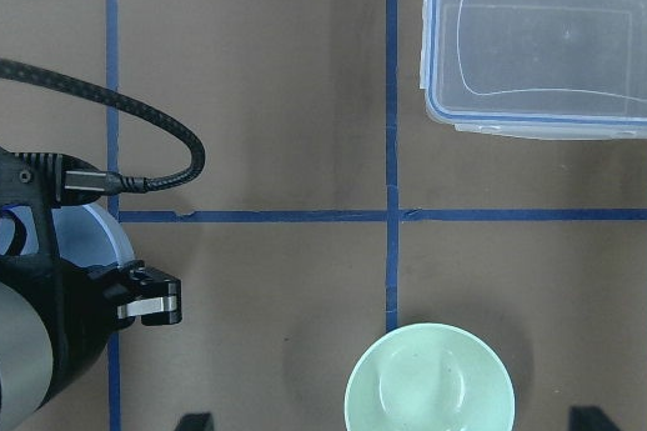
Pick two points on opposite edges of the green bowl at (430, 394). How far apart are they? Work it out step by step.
Physical size ≈ 13.3 cm
Edges: (345, 407), (513, 407)
Apparent size = 513 - 345 = 168 px
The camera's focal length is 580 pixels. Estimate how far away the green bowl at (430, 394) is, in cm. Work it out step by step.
Distance = focal length × physical size / apparent size = 580 × 13.3 / 168 = 45.9 cm
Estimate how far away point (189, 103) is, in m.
0.502
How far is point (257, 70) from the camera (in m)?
0.501
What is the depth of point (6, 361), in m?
0.228
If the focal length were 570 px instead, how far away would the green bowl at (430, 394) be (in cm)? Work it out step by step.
Distance = focal length × physical size / apparent size = 570 × 13.3 / 168 = 45.1 cm
